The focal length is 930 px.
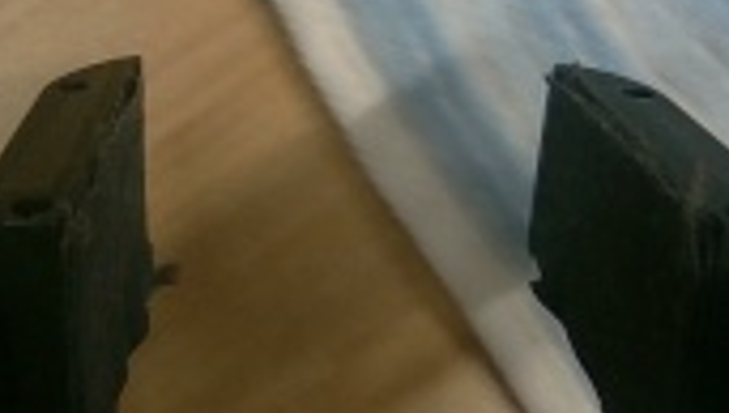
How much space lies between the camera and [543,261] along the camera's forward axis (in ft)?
0.399

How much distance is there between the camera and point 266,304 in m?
0.121

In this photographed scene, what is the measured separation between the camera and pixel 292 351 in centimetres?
12.1

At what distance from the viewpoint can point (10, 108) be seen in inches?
4.60

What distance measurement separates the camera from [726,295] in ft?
0.256

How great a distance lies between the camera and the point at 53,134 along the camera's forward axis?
0.084 metres

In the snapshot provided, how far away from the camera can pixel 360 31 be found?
122 millimetres

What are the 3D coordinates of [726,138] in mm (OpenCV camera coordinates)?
(48, -9, 129)

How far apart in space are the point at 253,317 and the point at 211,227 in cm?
1.3

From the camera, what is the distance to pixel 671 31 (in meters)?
0.127

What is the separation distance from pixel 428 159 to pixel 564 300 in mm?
32

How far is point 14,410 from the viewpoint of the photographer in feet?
0.250

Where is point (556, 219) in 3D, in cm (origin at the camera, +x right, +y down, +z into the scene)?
(2.0, 0.1, 10.0)

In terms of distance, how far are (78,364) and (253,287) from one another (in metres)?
0.046

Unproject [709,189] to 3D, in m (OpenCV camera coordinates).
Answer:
(0.028, -0.002, 0.081)
